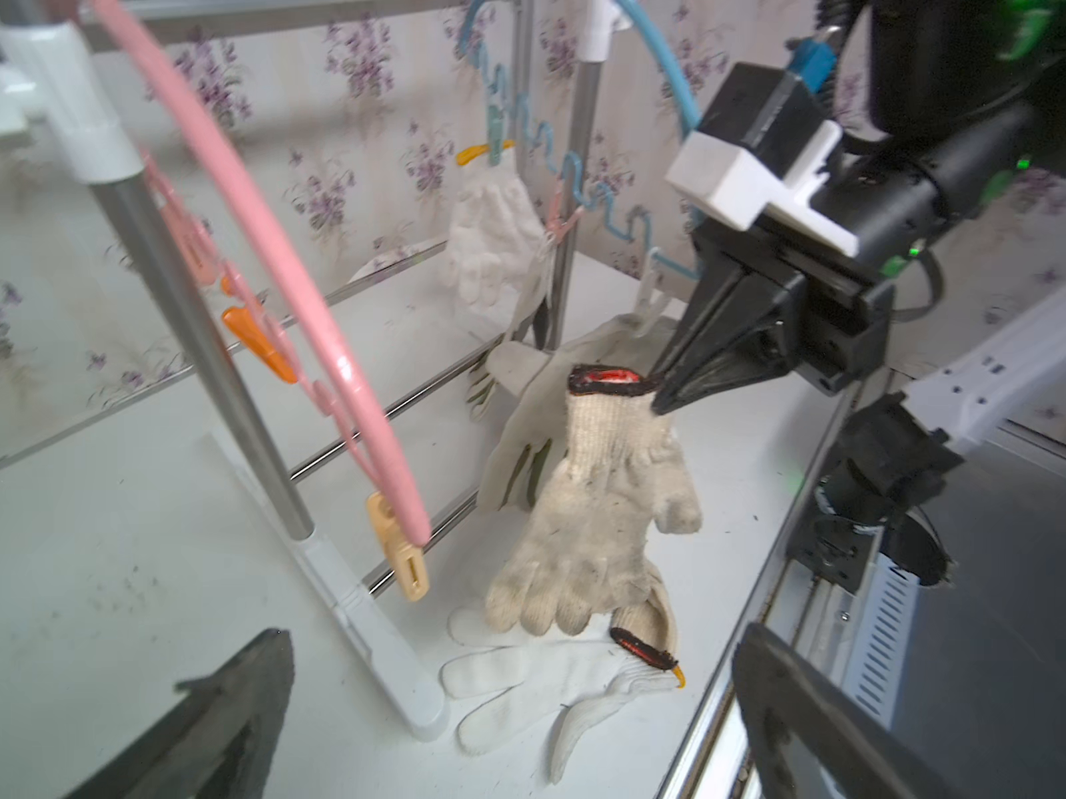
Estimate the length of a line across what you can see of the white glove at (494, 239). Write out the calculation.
True size ≈ 20.2 cm
Edges: (480, 308), (512, 155)
Size in pixels = sqrt((512 - 480)^2 + (308 - 155)^2) = 156 px
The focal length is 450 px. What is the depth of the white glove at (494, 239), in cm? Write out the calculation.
Depth = focal length * true size / size in pixels = 450 * 20.2 / 156 = 58.3 cm
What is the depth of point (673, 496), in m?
0.293
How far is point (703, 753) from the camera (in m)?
0.370
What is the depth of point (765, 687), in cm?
8.3
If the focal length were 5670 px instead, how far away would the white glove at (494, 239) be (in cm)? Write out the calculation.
Depth = focal length * true size / size in pixels = 5670 * 20.2 / 156 = 734.2 cm
